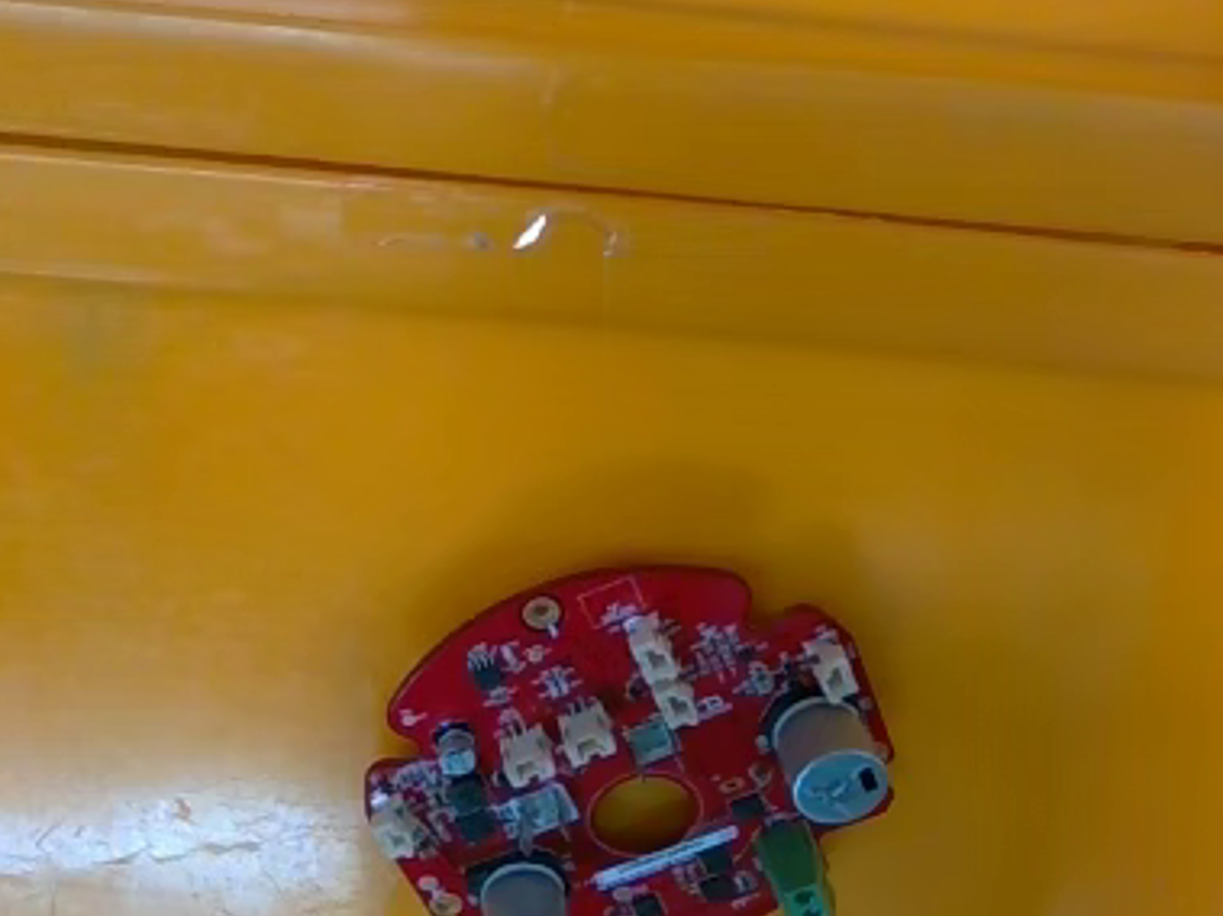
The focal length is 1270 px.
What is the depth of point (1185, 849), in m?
0.240
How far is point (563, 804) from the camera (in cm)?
22.8
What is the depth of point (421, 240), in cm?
14.2
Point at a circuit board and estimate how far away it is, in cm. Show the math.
Pixel: (524, 727)
Edges: (381, 847), (866, 677)
Apparent span = √((866 - 381)² + (847 - 677)²) = 514 px
Actual span ≈ 9.0 cm
Depth = focal length · actual span / apparent span = 1270 · 9.0 / 514 = 22.2 cm
